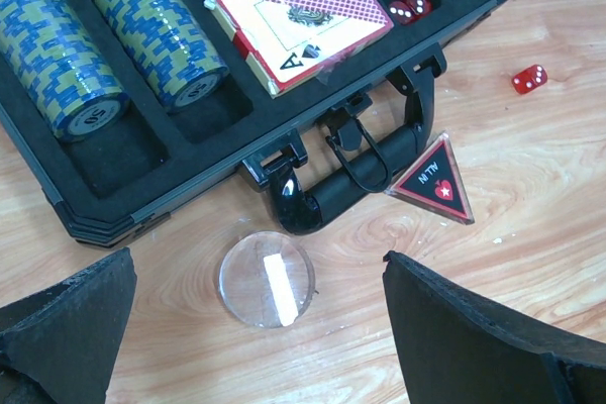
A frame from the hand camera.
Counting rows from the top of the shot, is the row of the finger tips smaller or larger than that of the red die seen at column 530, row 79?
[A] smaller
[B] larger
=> [B] larger
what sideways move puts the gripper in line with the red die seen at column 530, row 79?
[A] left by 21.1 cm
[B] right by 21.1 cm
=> [B] right by 21.1 cm
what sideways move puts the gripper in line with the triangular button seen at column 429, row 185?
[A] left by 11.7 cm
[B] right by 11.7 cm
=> [B] right by 11.7 cm
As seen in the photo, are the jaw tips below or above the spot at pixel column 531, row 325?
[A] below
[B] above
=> [B] above
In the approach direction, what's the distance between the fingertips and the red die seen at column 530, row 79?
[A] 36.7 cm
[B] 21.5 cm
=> [B] 21.5 cm
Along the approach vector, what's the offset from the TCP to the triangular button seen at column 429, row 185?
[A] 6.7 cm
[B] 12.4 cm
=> [B] 12.4 cm
